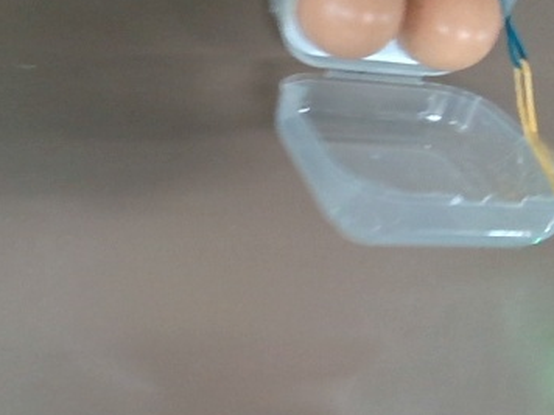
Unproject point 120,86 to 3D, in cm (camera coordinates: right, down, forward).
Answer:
(-7.8, -6.0, 29.9)

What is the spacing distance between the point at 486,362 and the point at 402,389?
81mm

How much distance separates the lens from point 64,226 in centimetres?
34.3

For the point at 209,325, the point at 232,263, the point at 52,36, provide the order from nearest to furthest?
the point at 52,36, the point at 232,263, the point at 209,325

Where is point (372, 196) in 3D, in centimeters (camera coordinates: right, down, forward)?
(3.5, -0.4, 23.7)

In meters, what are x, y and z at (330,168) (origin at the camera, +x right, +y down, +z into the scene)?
(0.020, -0.015, 0.247)

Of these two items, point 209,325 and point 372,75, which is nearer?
point 372,75

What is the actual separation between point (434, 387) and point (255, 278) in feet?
0.847

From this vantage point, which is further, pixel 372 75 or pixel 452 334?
pixel 452 334

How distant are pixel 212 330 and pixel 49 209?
16.2 centimetres

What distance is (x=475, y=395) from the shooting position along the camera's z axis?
1.999 ft

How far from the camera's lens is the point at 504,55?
35.3 cm

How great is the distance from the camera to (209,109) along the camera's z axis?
0.322 meters

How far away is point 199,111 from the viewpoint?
0.321 metres

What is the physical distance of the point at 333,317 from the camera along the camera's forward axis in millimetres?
464

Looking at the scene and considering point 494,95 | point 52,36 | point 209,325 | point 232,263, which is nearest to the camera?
point 52,36

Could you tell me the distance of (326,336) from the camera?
47.9 cm

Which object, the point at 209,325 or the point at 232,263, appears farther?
the point at 209,325

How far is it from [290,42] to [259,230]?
0.126m

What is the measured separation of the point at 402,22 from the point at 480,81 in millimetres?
86

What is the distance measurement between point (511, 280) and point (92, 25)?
1.209ft

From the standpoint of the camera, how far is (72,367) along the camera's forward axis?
426mm

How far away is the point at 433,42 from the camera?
30.0 centimetres
